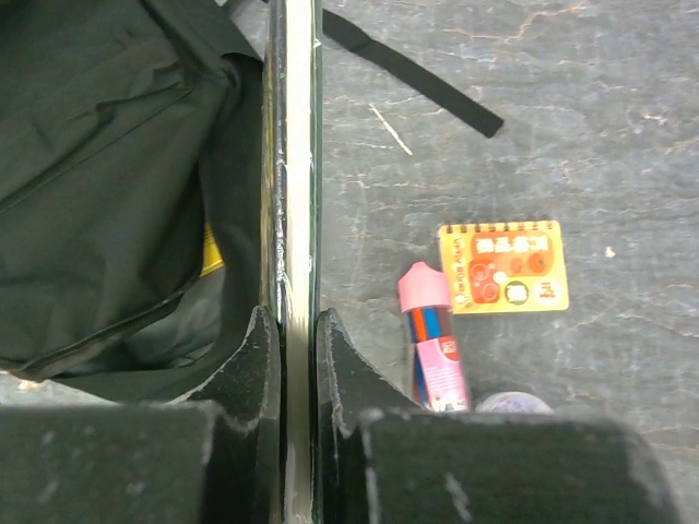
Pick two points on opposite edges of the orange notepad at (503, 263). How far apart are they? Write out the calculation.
Real size ≈ 8.0 cm
Opposite edges: (502, 223), (505, 312)
Size in the image = √((505 - 502)² + (312 - 223)²) = 89 px
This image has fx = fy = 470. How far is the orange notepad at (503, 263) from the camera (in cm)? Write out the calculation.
Depth = focal length · real size / size in the image = 470 · 8.0 / 89 = 42.2 cm
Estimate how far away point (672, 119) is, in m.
0.453
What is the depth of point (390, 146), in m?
0.465
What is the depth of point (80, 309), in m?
0.328
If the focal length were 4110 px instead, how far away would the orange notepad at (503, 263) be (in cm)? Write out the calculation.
Depth = focal length · real size / size in the image = 4110 · 8.0 / 89 = 369.4 cm
